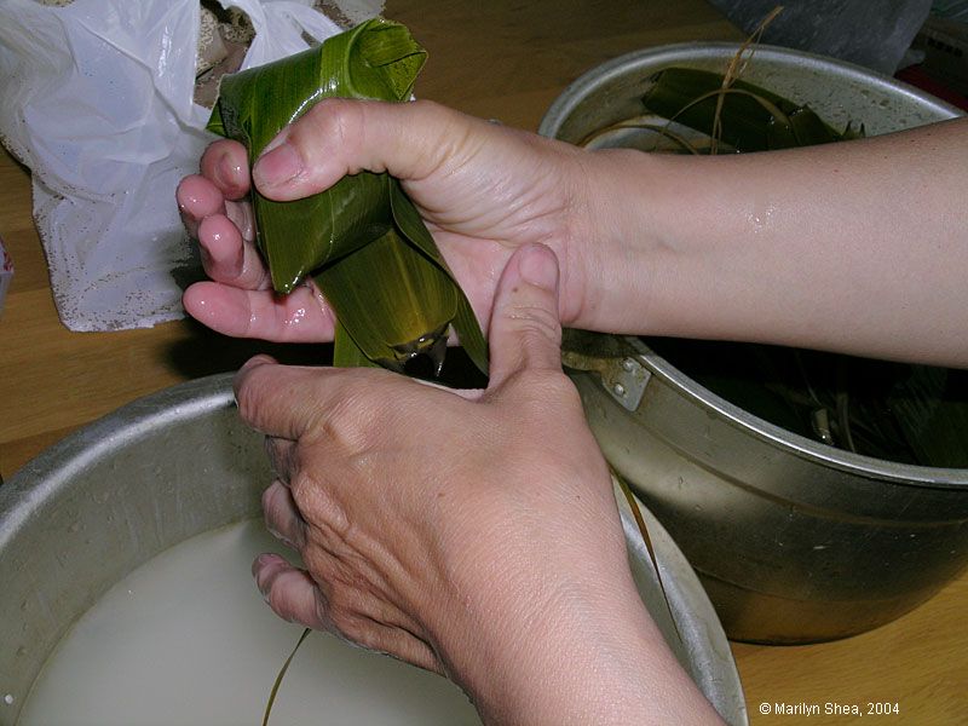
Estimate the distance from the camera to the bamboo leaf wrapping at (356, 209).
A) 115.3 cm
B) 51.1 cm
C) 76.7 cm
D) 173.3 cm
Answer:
B)
